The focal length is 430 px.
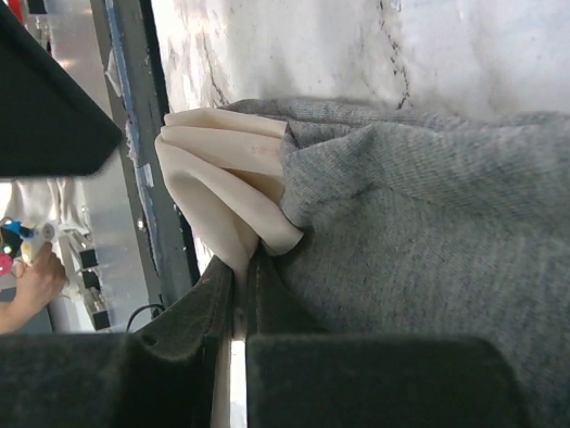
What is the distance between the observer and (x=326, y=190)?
3.91 inches

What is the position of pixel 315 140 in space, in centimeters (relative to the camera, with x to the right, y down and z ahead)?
(0.8, -1.9, 11.0)

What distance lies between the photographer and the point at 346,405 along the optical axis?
0.102 feet

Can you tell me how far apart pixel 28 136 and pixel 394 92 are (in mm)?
76

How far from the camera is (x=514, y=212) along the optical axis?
2.53 inches

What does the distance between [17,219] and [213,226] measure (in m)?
1.143

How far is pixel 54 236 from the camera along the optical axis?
93.7cm

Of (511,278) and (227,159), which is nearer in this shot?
(511,278)

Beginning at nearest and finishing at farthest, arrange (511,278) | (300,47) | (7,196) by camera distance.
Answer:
1. (511,278)
2. (300,47)
3. (7,196)

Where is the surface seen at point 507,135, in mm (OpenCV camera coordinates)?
(32, -11, 62)

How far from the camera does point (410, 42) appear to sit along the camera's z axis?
3.32 inches

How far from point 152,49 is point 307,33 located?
0.165 meters

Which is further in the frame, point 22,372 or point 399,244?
point 399,244

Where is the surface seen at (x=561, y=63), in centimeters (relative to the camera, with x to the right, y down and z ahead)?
(4.0, -2.2, 6.3)

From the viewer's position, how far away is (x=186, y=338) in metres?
0.075

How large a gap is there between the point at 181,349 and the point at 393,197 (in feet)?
0.162

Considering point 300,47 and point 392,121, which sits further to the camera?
point 300,47

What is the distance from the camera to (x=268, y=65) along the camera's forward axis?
13.0 centimetres

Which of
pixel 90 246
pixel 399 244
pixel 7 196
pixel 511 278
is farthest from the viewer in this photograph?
pixel 7 196

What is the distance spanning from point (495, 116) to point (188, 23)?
14.5 centimetres

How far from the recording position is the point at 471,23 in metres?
0.073

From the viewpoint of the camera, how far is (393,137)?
0.079 metres

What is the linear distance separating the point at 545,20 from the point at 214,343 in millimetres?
72
